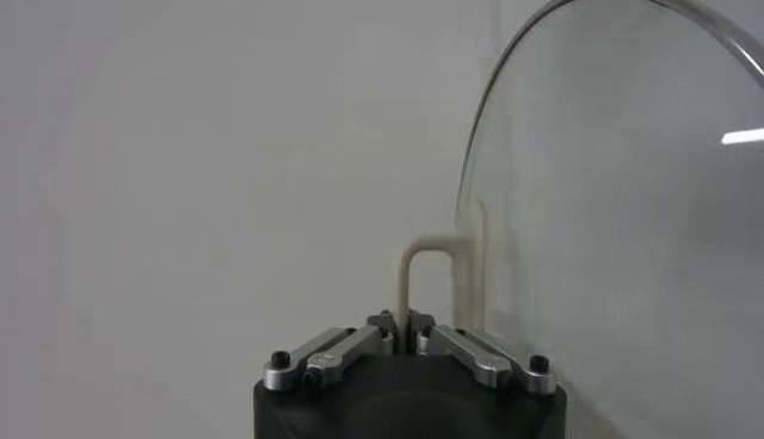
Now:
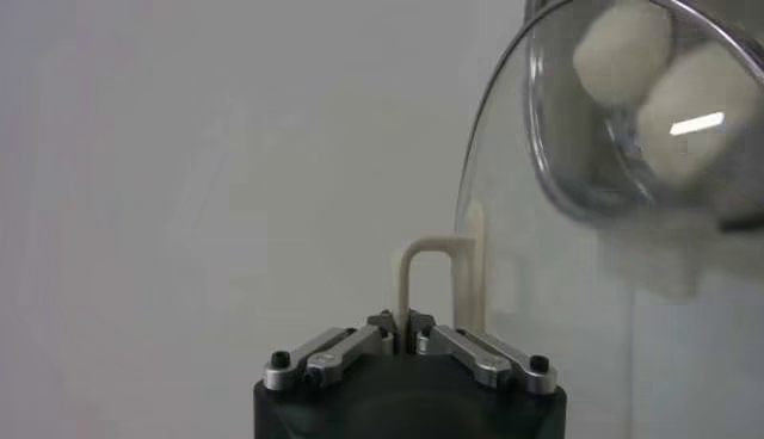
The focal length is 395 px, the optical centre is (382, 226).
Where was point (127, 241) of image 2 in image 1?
[24, 116]
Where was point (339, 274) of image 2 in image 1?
[234, 114]
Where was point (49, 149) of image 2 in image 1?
out of view
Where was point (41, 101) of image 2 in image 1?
out of view
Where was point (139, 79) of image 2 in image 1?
out of view
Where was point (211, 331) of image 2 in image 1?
[125, 189]
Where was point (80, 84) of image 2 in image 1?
out of view
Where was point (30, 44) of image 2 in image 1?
out of view
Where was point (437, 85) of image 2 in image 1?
out of view
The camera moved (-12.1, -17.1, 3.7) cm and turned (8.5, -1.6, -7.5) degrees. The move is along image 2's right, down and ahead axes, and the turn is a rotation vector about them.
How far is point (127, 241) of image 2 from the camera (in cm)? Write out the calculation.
In image 1: (24, 116)
Lens distortion: small
Without the rotation = (24, 116) rotated by (-8.5, 1.6, 7.5) degrees = (69, 137)
Disparity in y = 137 - 241 = -104 px
Pixels from centre = 137 - 226 = -89 px
Depth = (focal length × move down - pixels from centre × move ahead) / disparity = (395 × (-17.1) - (-89) × 3.7) / (-104) = (-6754.5 - (-329.3)) / (-104) = -6425.2 / (-104) = 61.8 cm
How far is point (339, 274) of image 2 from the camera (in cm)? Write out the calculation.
In image 1: (234, 114)
Lens distortion: small
Without the rotation = (234, 114) rotated by (-8.5, 1.6, 7.5) degrees = (263, 159)
Disparity in y = 159 - 274 = -115 px
Pixels from centre = 159 - 226 = -67 px
Depth = (focal length × move down - pixels from centre × move ahead) / disparity = (395 × (-17.1) - (-67) × 3.7) / (-115) = (-6754.5 - (-247.9)) / (-115) = -6506.6 / (-115) = 56.6 cm
